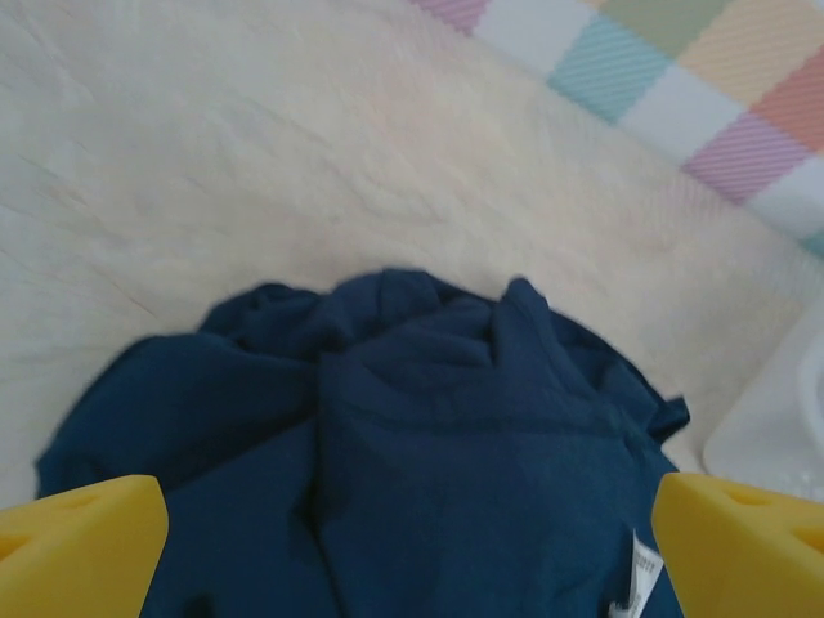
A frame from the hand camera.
If the camera had to dodge the small white label seen at (648, 565), which way should it dodge, right or left?
[a] left
[b] right
a
If the camera had to face away from the small white label seen at (648, 565), which way would it rotate, left or right?
[a] left
[b] right
a
